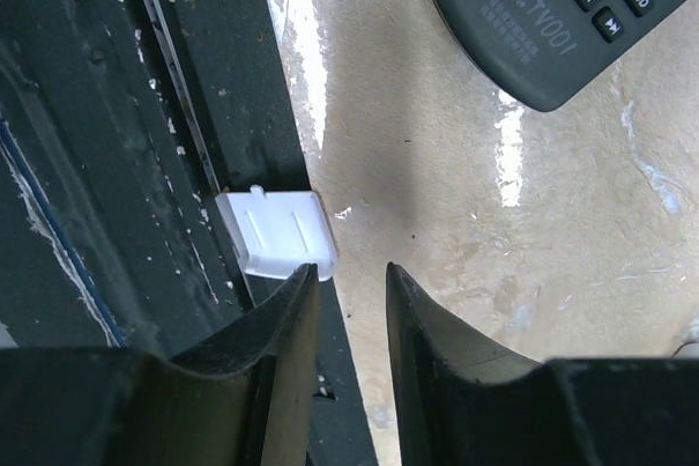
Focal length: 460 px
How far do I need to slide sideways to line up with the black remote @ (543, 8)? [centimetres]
right by 4.5
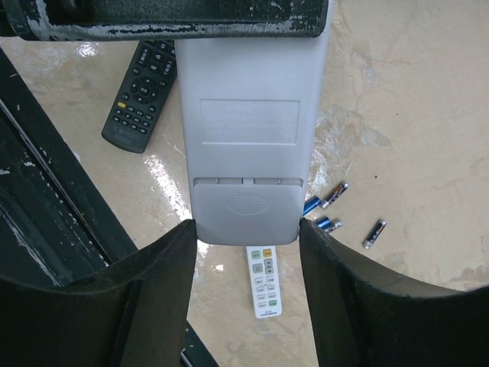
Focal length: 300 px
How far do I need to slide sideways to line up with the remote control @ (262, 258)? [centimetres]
right by 1.6
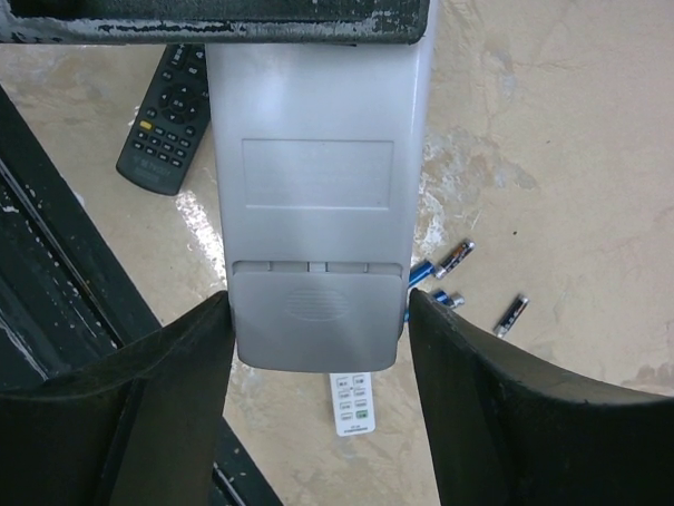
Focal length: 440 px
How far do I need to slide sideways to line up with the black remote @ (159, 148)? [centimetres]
left by 11.8
